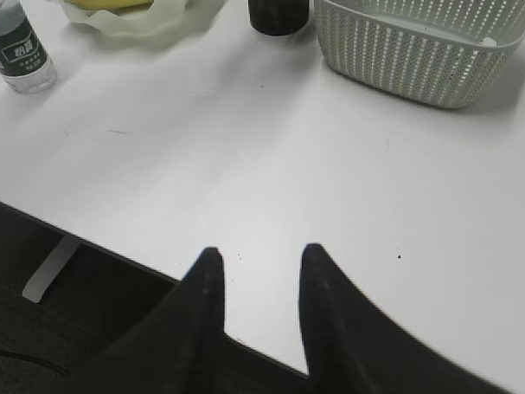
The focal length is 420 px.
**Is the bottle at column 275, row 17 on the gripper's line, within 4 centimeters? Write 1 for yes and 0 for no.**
0

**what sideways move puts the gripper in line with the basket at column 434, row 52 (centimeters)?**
Right by 15.8 centimeters

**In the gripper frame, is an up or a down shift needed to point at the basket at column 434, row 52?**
Up

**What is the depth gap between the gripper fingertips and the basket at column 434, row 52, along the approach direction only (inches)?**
About 11.5 inches

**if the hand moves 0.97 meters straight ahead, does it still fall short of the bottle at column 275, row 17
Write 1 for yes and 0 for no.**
0

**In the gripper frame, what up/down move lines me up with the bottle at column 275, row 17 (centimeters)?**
Up by 5.2 centimeters

